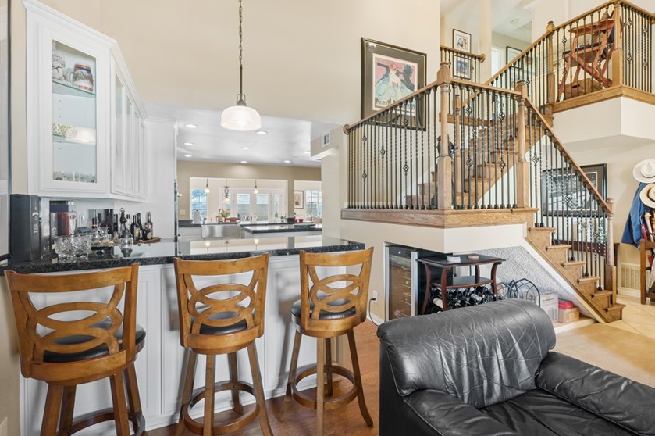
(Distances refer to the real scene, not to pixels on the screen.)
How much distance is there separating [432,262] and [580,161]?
413cm

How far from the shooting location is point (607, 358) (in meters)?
3.01

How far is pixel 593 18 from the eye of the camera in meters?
5.23

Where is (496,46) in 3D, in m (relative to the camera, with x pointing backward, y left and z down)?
(-7.74, -4.11, -4.17)

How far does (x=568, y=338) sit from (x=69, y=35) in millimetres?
4986

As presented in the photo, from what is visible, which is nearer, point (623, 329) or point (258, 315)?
point (258, 315)

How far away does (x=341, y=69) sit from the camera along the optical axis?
153 inches

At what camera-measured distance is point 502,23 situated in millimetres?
7174

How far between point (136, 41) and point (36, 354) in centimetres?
282

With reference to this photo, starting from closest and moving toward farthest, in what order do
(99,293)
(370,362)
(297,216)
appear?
(99,293)
(370,362)
(297,216)

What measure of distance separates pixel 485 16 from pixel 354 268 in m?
5.77

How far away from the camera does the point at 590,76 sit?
477 cm

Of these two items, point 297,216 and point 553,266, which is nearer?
point 553,266

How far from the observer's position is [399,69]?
422 cm

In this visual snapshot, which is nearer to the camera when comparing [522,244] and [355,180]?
[522,244]

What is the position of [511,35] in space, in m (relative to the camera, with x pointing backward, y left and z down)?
(-7.72, -4.46, -4.43)

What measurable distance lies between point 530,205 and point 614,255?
3.29 metres

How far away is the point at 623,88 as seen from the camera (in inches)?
163

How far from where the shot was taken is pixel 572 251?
12.7 feet

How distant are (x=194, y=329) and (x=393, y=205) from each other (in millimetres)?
2536

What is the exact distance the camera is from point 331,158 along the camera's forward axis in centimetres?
484

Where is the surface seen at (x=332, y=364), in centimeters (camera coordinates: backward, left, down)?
(-245, -4, 108)

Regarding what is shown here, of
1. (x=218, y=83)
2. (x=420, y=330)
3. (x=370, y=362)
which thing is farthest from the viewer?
(x=218, y=83)
